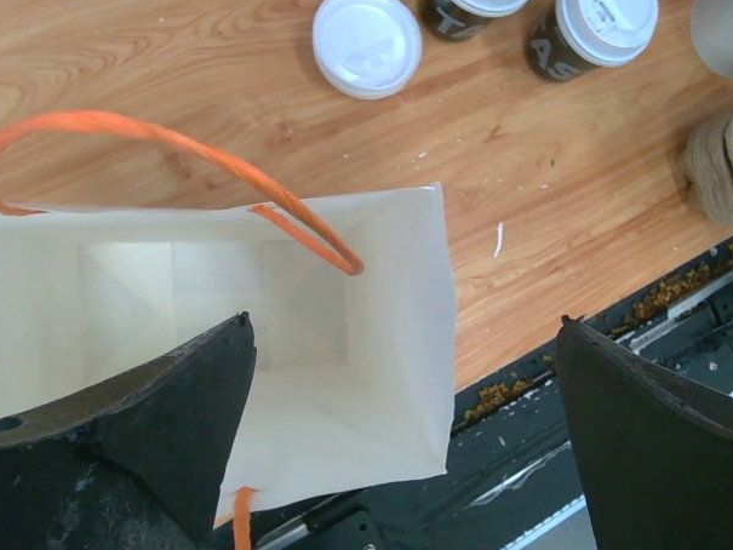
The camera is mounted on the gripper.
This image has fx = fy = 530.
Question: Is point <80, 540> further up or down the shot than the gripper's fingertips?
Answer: Down.

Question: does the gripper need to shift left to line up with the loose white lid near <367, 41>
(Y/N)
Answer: Y.

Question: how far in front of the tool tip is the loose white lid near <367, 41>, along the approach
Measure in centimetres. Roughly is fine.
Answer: 34 cm.

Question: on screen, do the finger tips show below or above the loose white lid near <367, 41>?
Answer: Below.

